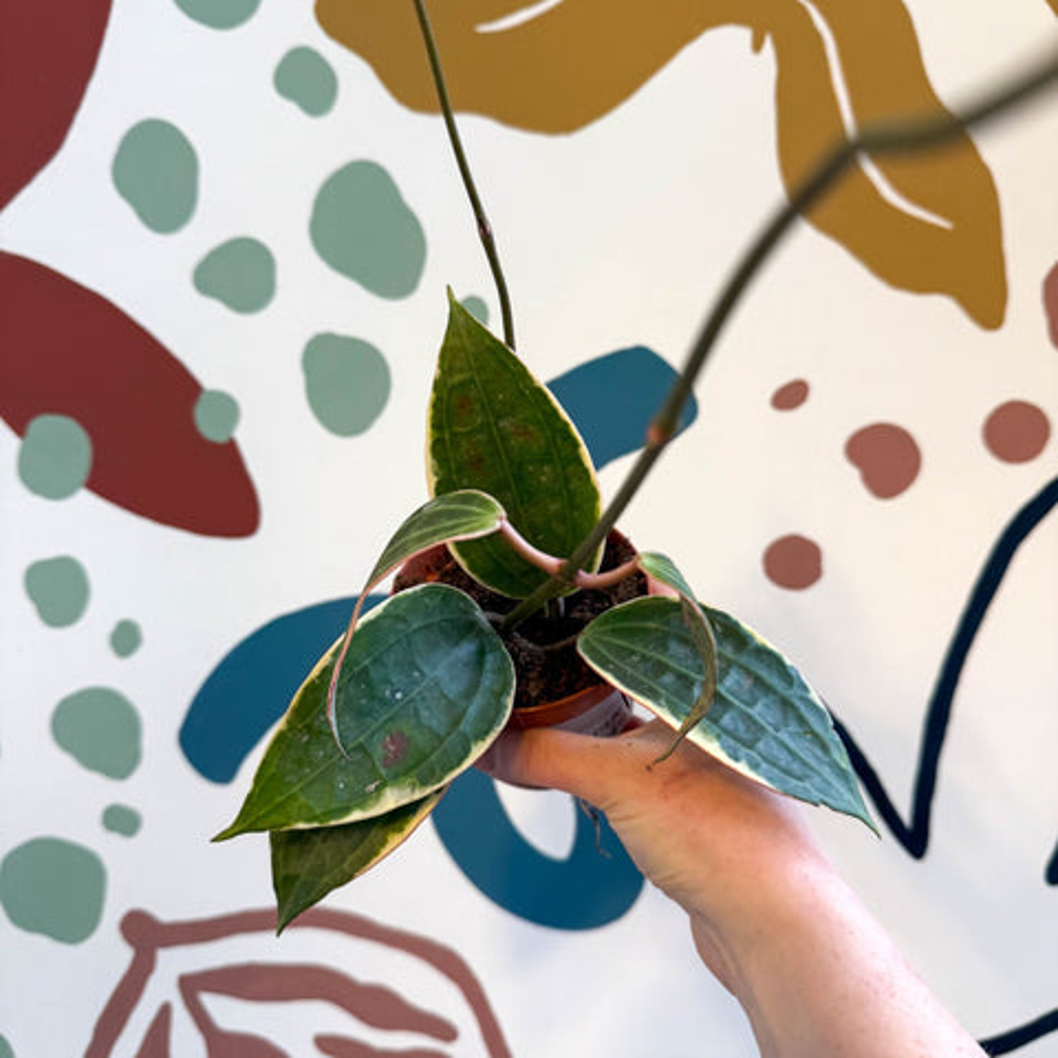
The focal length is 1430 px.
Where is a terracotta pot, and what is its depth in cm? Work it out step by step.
Position in the image: (556, 713)
Edge pixels: (408, 560), (609, 735)
Size in pixels = √((609 − 408)² + (735 − 560)²) = 267 px
True size ≈ 9.5 cm
Depth = focal length × true size ÷ size in pixels = 1430 × 9.5 ÷ 267 = 50.9 cm
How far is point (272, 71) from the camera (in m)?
0.673
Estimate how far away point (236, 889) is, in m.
0.656
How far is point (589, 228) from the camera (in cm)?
67.5
